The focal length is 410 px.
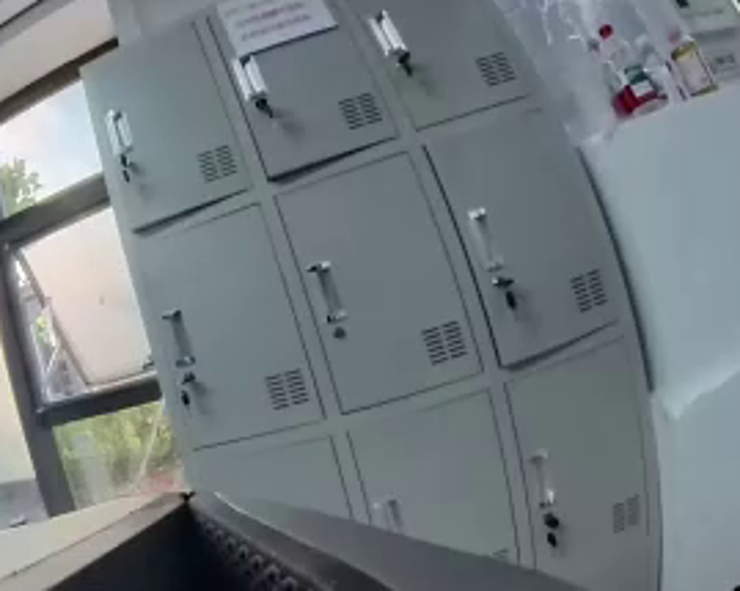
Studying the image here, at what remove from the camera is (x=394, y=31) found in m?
0.791

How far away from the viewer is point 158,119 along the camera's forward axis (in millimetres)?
720

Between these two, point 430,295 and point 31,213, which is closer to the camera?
point 430,295

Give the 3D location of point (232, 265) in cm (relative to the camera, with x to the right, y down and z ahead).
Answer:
(-24.7, -5.6, 73.5)

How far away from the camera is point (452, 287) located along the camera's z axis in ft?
2.552

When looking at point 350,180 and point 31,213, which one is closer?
point 350,180

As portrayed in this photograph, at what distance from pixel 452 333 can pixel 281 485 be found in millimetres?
409

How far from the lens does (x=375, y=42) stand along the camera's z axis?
2.576 feet

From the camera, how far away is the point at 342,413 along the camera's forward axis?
0.747 metres

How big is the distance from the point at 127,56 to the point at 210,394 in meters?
0.753

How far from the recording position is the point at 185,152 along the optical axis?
2.381 ft

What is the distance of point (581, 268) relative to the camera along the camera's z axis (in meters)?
0.802

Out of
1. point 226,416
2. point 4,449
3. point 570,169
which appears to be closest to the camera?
point 226,416

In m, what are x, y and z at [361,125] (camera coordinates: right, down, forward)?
(-0.003, -0.317, 0.770)

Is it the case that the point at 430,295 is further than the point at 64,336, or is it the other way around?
the point at 64,336

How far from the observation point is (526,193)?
79.8 centimetres

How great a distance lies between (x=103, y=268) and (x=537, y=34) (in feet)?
5.254

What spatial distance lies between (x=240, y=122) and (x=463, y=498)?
823 mm

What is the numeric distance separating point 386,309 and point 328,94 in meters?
0.418

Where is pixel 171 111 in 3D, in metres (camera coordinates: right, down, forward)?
(-0.375, -0.380, 0.726)

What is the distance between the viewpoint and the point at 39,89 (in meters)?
1.361

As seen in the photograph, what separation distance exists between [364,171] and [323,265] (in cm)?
18.9

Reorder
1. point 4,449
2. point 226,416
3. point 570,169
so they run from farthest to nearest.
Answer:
point 4,449, point 570,169, point 226,416
